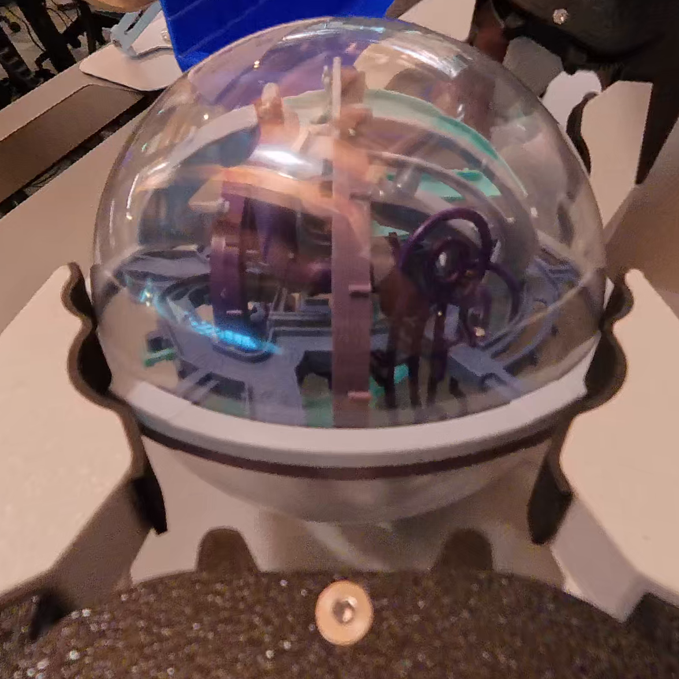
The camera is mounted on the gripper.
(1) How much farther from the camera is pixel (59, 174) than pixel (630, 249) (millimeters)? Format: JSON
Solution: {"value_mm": 161}
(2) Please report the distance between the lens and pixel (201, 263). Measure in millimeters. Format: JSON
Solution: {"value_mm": 99}
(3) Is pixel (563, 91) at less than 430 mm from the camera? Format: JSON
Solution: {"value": true}
